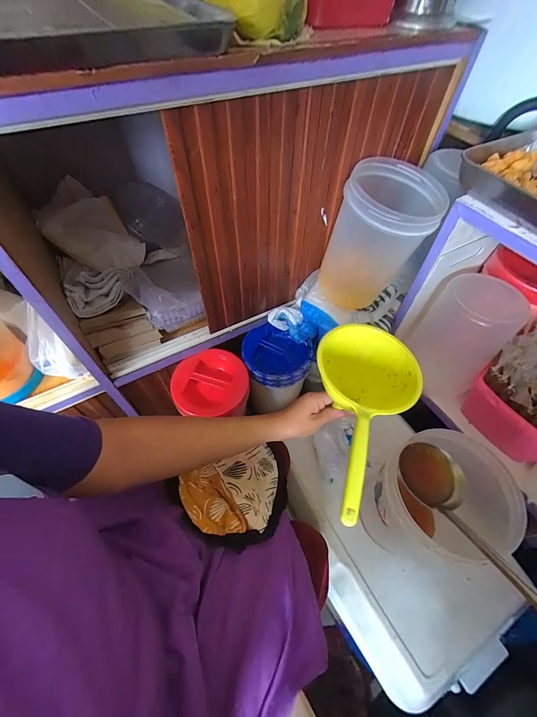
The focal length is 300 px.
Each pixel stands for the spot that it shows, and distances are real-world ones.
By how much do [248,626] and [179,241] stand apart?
738mm

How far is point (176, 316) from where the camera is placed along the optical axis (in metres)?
0.62

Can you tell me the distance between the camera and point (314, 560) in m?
0.46

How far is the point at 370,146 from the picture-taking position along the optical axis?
0.53 meters

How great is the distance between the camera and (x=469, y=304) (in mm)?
529

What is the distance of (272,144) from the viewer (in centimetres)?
45.4

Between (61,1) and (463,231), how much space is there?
27.18 inches

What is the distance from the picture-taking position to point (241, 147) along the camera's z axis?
17.04 inches

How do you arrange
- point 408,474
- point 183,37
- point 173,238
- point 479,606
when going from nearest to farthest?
point 183,37 < point 408,474 < point 479,606 < point 173,238

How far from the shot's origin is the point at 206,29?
29.3 cm

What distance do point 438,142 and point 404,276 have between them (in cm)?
25.9

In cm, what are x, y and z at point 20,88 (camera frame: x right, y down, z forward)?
(-22.0, -24.0, 26.7)

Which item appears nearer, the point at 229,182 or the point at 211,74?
the point at 211,74

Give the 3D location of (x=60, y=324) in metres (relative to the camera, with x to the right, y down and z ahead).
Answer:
(-0.309, -0.050, 0.445)

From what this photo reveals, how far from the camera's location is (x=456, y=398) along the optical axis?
26.20 inches

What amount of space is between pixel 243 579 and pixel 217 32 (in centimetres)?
63.9

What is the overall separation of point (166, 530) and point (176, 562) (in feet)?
0.14

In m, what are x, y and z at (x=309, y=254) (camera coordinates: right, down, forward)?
(0.089, -0.226, 0.650)

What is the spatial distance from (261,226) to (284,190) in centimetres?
7.3

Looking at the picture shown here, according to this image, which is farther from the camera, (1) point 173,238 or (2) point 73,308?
(1) point 173,238

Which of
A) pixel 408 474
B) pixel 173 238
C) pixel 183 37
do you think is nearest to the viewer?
pixel 183 37

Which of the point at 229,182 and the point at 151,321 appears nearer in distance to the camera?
the point at 229,182

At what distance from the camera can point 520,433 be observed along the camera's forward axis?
0.53 meters
